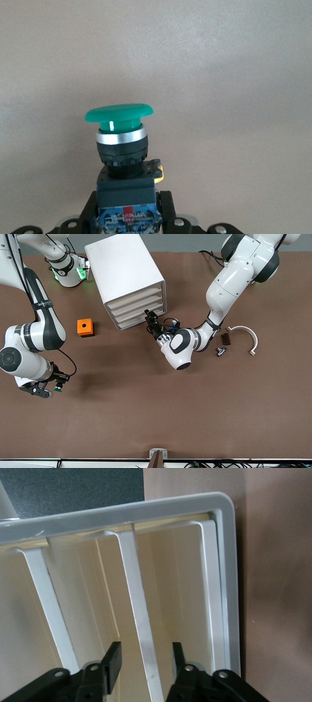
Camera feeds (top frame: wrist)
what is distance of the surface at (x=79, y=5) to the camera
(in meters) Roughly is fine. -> About 0.24 m.
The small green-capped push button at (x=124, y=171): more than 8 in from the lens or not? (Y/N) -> N
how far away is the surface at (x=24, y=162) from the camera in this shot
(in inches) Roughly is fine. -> Around 10 in.
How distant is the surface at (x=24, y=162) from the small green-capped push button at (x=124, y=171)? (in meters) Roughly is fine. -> Looks like 0.19 m.
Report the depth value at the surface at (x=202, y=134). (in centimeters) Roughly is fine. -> 28 cm or so.
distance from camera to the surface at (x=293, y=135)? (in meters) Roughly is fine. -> The camera is 0.29 m from the surface at (x=293, y=135).
